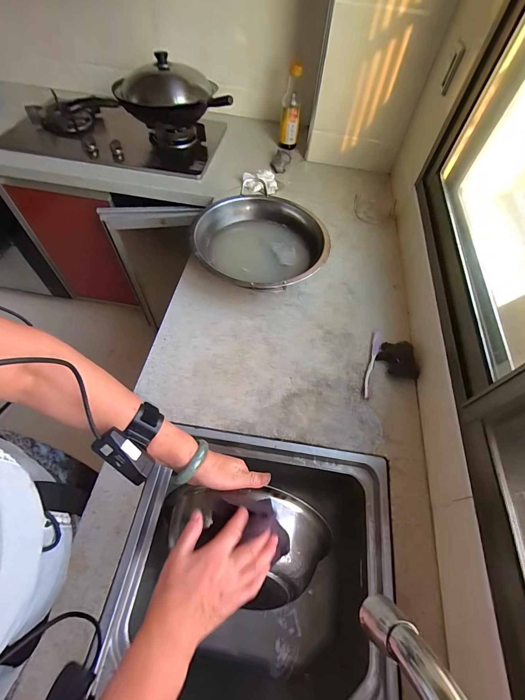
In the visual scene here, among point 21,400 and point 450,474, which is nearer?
point 21,400

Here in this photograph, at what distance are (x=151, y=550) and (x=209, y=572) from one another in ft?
0.803

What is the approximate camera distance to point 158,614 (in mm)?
306

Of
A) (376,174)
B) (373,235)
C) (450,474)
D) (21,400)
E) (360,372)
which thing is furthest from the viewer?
(376,174)

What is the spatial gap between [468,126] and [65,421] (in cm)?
98.8

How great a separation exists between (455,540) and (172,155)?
4.506 ft

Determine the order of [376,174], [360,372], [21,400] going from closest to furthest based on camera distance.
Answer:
1. [21,400]
2. [360,372]
3. [376,174]

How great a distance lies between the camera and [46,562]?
13.49 inches

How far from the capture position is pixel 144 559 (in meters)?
0.505

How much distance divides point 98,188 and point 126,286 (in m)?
0.453

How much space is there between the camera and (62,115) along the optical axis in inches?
47.50

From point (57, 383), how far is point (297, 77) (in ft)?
3.837

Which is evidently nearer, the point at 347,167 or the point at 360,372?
the point at 360,372

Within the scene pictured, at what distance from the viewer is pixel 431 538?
498 millimetres

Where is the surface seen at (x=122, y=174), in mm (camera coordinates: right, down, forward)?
(-452, -568, 1022)

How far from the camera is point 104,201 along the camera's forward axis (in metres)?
1.102

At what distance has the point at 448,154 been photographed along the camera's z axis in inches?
30.17

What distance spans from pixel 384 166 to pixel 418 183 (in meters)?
0.396

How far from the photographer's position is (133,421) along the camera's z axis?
15.34 inches

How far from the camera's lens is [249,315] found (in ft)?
2.441

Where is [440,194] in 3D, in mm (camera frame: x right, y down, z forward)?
(449, -391, 774)

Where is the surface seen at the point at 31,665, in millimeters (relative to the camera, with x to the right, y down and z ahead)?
(-304, 417, 402)

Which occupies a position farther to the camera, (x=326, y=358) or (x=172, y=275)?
(x=172, y=275)
